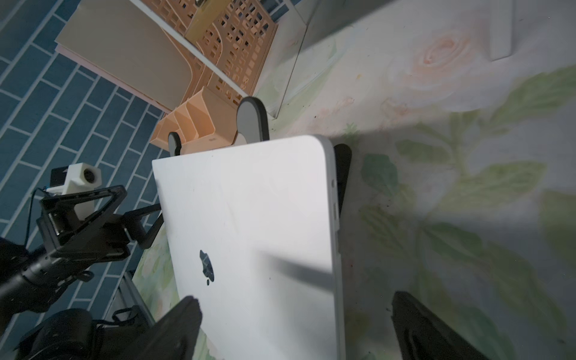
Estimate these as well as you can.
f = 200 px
<question>Which is the more faraway one, pixel column 176, row 250 or pixel column 457, row 139?</question>
<answer>pixel column 176, row 250</answer>
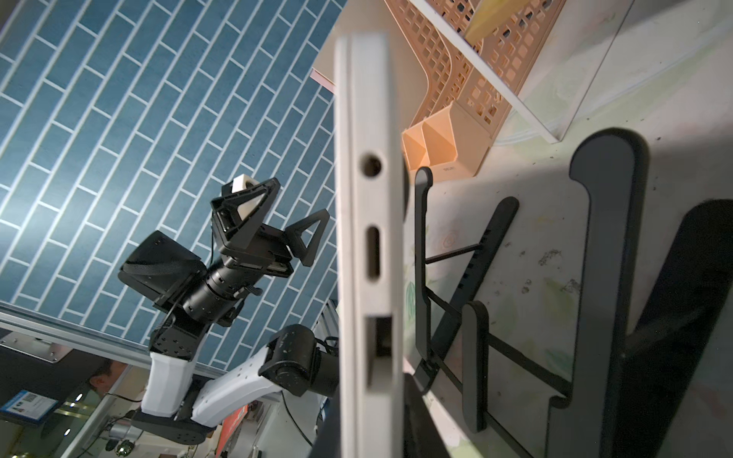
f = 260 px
<question>Which is the more faraway one, pixel column 641, row 178 or pixel column 426, row 423?</question>
<answer>pixel column 641, row 178</answer>
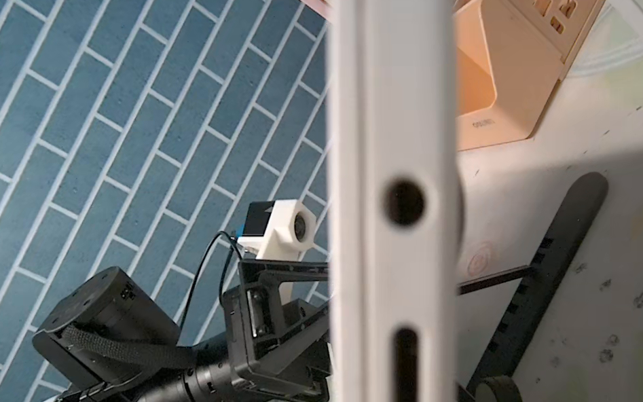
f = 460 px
<question>Which is the more faraway one, pixel column 179, row 11 or pixel column 605, row 34?</question>
<answer>pixel column 179, row 11</answer>
